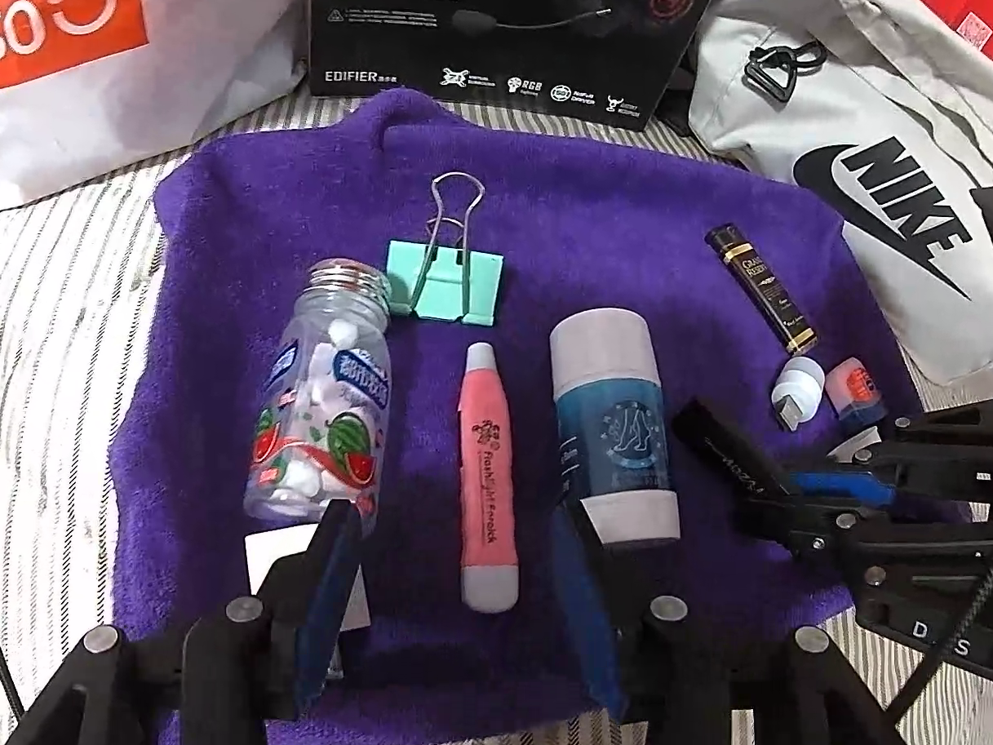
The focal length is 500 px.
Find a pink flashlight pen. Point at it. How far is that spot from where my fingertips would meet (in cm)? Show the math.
Where the fingertips would meet: pixel (455, 516), depth ≈ 13.1 cm
Pink flashlight pen: pixel (488, 575), depth ≈ 13.7 cm
Forward = object depth - fingertip depth = 13.7 - 13.1 = 0.6 cm
Right of the fingertips ≈ 1.0 cm
Down from the fingertips ≈ 2.0 cm
Distance = √(forward² + right² + down²) = √(0.6² + 1.0² + 2.0²) = 2.3 cm
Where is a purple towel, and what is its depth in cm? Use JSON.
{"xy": [587, 225], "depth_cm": 22.0}
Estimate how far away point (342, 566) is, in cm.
9.8
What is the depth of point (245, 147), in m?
0.171
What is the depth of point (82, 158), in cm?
17.3
